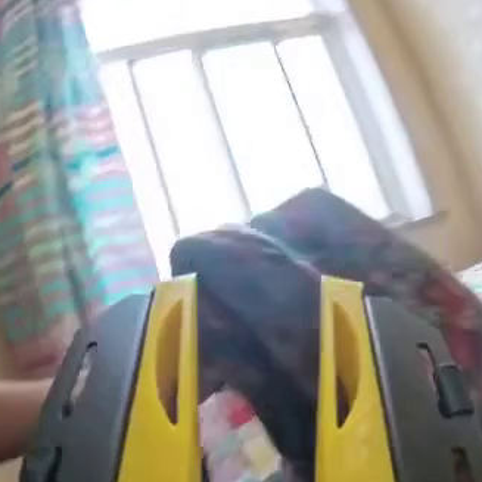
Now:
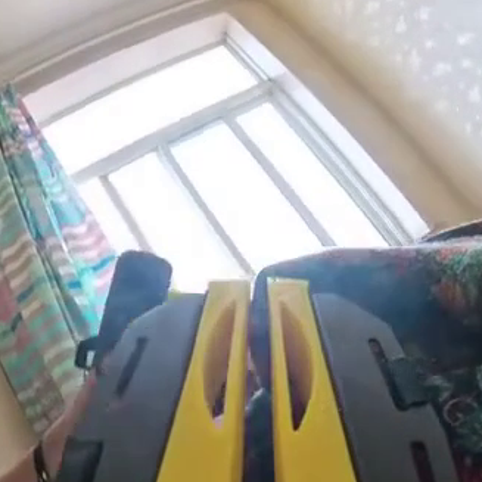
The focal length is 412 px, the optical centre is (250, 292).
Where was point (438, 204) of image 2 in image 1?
[447, 191]
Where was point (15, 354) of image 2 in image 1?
out of view
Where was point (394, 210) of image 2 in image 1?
[403, 180]
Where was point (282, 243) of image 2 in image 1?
[287, 179]
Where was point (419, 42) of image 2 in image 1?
out of view
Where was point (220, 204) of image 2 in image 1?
[238, 122]
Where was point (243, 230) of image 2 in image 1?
[252, 160]
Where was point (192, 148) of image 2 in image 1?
[226, 58]
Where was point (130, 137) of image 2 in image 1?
[168, 31]
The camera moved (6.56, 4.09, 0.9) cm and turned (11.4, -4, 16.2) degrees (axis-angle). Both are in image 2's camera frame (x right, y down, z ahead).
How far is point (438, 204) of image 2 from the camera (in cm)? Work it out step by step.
In image 1: (447, 191)
Lens distortion: too large to triangulate
Depth by eye: about 213.8 cm
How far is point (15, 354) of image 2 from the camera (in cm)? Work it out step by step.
In image 1: out of view, so can't triangulate
Depth by eye: about 175.5 cm
